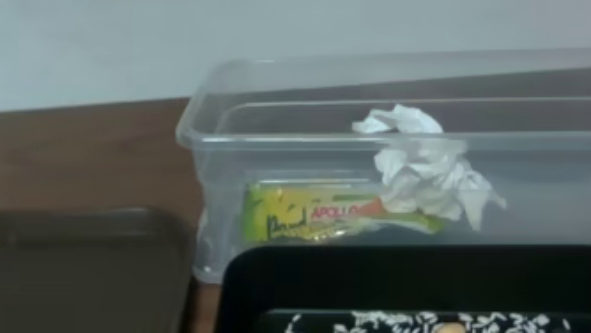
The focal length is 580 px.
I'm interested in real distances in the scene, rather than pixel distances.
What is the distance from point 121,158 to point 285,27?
8.46 inches

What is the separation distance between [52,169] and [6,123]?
131mm

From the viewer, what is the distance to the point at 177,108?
0.590 meters

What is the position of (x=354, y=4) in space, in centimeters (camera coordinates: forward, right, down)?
(58.3, 5.8, -16.1)

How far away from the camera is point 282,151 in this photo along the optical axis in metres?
0.337

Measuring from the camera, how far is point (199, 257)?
36.8 centimetres

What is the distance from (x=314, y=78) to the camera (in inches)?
17.51

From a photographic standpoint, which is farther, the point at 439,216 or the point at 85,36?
the point at 85,36

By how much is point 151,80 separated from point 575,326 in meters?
0.452

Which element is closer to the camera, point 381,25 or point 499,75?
point 499,75

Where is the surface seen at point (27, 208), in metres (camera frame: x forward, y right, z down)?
(0.441, -0.215, 0.033)

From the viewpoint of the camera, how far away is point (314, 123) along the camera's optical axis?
404 mm

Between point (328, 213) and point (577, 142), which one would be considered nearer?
point (577, 142)

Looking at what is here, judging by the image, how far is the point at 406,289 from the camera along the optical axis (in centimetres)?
33.0

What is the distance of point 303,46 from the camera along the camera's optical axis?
0.601m

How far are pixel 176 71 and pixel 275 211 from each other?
29.2 centimetres

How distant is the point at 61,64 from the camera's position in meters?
0.587
